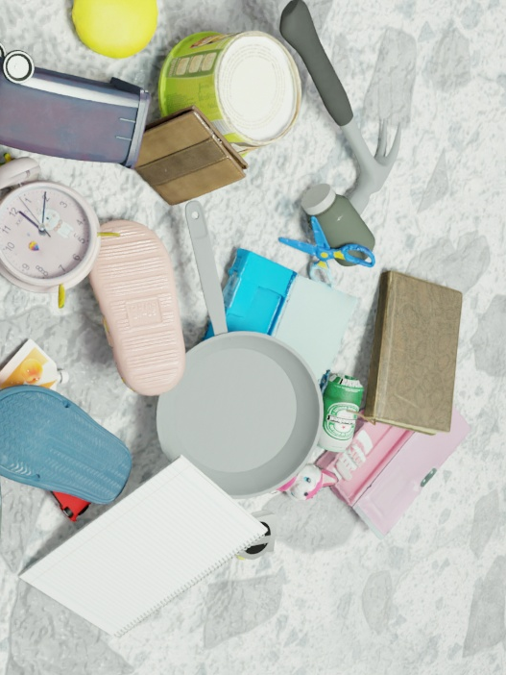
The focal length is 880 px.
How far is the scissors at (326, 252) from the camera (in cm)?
112.3
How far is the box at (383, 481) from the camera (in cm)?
130.2
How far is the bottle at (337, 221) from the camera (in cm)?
112.5
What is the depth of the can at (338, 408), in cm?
121.1
